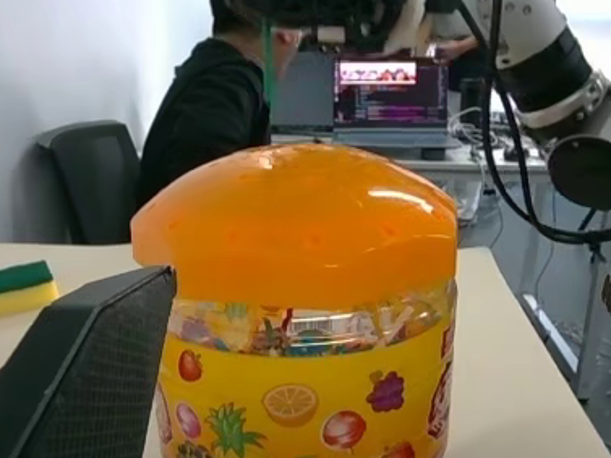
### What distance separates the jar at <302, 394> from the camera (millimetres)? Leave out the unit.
234

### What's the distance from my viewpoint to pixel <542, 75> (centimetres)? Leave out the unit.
41.6

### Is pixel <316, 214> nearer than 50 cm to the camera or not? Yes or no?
Yes.

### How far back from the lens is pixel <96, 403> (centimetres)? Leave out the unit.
7.2

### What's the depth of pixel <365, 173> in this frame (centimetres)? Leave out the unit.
24.2

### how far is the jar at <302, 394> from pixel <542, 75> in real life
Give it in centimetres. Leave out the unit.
29.1

